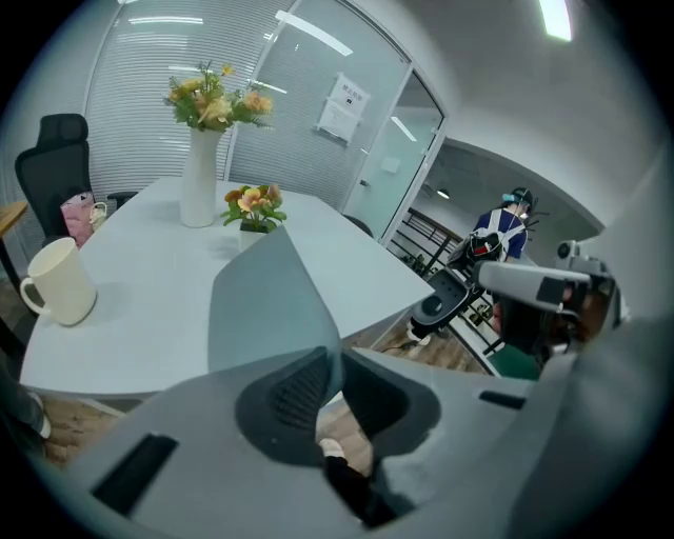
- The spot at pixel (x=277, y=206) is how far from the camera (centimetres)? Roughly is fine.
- Its depth is about 29 cm.
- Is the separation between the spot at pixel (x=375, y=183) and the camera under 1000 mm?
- No.
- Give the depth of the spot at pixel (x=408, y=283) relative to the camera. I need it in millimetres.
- Roughly 501 mm.
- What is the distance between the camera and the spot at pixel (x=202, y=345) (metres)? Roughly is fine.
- 0.15 m, roughly.
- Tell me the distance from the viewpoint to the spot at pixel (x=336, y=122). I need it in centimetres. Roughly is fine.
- That's 96 cm.
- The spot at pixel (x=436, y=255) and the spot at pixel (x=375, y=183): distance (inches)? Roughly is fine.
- It comes to 55 in.
